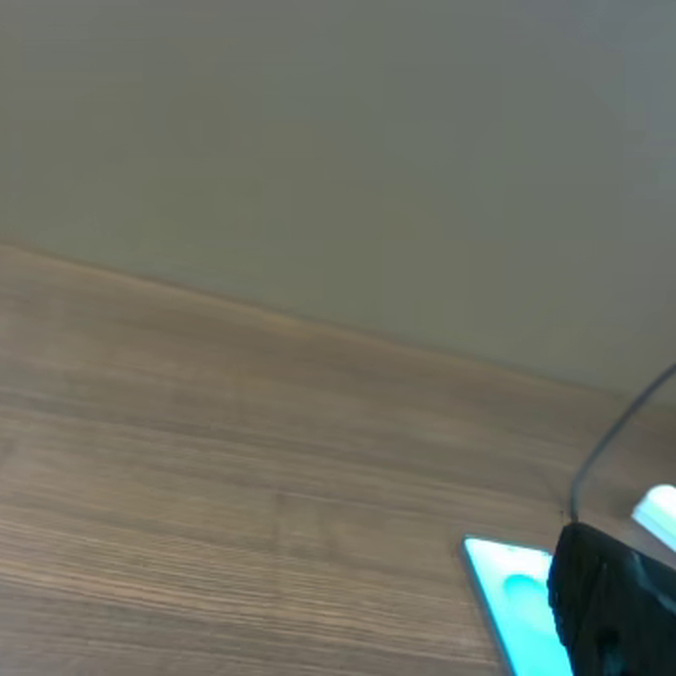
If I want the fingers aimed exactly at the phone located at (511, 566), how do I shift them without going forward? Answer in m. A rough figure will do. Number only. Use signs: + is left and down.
(-0.16, 0.23)
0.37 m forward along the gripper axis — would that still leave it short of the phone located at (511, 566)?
no
